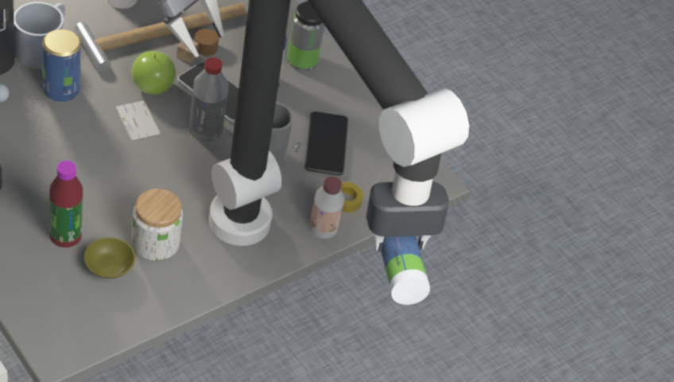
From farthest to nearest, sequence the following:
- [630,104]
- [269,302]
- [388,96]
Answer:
[630,104], [269,302], [388,96]

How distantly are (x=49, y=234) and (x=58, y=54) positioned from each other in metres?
0.33

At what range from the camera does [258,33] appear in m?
2.16

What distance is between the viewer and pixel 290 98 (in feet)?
8.97

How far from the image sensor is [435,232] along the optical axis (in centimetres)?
203.1

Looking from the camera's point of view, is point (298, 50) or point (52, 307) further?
point (298, 50)

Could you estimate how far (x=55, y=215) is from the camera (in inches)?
93.49

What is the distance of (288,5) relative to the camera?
7.047 ft

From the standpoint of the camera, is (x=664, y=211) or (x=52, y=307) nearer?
(x=52, y=307)

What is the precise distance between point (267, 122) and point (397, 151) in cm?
43.0

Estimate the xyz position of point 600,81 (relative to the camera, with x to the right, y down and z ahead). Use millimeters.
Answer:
(715, -296, 4009)

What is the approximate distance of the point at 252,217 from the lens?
8.104 feet

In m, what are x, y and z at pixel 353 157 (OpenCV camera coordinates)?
(0.029, -0.061, 2.660)

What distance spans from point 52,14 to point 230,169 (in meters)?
0.55

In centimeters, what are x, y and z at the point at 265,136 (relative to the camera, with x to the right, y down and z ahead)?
(-11.3, -8.6, 232.9)

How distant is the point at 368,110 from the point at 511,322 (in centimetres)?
88.1

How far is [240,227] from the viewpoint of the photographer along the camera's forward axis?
246.8 centimetres

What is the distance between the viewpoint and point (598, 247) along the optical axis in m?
3.61

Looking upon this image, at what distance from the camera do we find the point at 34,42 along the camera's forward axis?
264.0 cm

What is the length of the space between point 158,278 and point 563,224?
4.894 ft

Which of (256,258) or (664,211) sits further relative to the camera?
(664,211)

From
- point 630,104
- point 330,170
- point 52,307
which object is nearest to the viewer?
point 52,307

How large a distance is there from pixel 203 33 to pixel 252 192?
19.22 inches
